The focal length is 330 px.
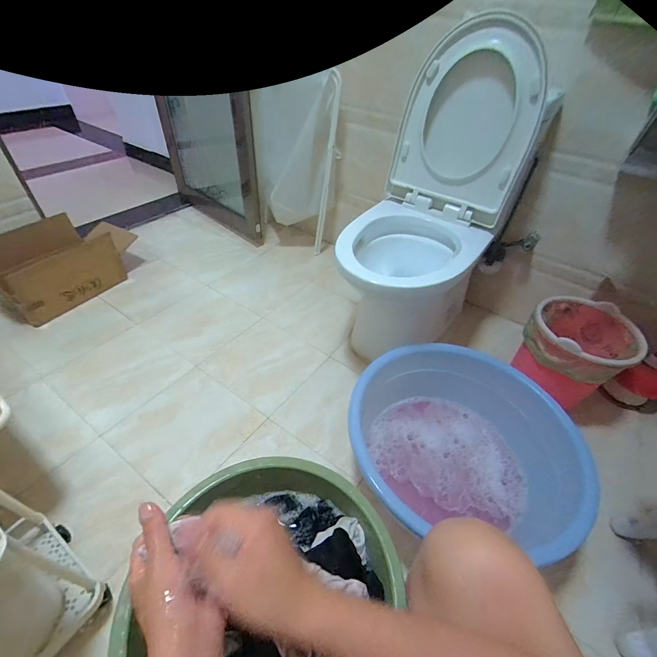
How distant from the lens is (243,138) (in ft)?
4.101

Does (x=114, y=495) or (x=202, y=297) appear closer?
(x=114, y=495)

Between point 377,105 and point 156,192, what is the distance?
5.449ft

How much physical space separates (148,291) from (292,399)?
27.61 inches

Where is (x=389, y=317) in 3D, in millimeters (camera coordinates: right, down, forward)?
(212, -36, 1163)

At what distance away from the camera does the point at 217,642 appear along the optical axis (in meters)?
0.258

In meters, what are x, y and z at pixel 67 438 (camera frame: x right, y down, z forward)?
(-0.637, 0.271, 0.805)

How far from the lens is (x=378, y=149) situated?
3.910 ft

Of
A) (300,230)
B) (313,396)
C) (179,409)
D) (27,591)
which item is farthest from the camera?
(300,230)

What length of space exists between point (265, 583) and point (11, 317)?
4.126 ft

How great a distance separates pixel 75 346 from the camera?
1.014 metres

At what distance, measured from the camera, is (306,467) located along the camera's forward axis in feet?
1.608

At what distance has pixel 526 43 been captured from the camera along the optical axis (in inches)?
28.82

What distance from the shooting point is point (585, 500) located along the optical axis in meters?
0.702

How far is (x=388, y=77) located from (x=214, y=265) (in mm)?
925

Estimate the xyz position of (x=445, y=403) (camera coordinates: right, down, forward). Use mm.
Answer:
(337, 217, 946)

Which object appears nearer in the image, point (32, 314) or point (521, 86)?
point (521, 86)

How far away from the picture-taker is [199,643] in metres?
0.248

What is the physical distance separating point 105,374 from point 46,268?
1.284 feet

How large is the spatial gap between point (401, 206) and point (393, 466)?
0.763 metres

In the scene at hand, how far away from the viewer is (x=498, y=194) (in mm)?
898

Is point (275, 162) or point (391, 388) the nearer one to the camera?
point (391, 388)

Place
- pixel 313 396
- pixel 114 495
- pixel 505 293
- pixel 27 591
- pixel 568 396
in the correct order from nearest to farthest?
pixel 27 591, pixel 114 495, pixel 313 396, pixel 568 396, pixel 505 293
